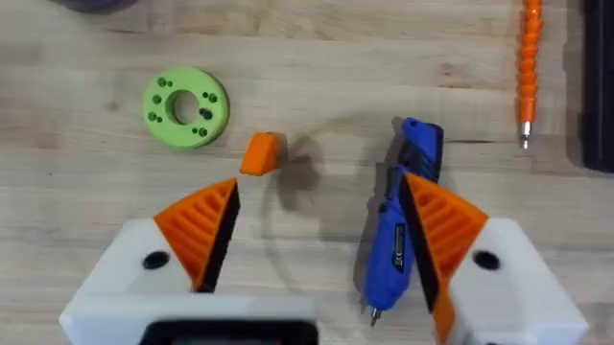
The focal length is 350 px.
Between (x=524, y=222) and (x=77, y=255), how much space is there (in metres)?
0.52

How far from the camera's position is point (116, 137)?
15.76 inches

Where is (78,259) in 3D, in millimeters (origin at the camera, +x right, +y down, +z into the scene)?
(-273, 108, 410)

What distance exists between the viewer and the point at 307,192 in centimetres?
39.9

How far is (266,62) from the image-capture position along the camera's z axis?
1.286ft

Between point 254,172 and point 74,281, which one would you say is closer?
point 254,172

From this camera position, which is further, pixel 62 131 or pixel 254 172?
pixel 62 131

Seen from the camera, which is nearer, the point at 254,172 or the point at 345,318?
the point at 254,172

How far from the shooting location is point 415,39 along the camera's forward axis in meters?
0.39

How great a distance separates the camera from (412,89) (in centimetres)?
39.0

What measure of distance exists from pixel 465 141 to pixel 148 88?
35.3cm

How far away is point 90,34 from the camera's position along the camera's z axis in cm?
39.4

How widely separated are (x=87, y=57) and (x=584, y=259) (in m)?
0.61

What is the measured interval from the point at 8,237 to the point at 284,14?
1.350 feet

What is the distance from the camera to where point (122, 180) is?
1.322ft

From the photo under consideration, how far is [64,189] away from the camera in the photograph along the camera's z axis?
1.330 ft

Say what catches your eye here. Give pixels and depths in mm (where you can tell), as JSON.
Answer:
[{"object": "disc", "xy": [185, 105], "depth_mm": 395}, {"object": "screwdriver", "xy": [398, 225]}]

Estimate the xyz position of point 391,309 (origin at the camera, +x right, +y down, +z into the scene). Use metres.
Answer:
(0.093, 0.164, 0.405)
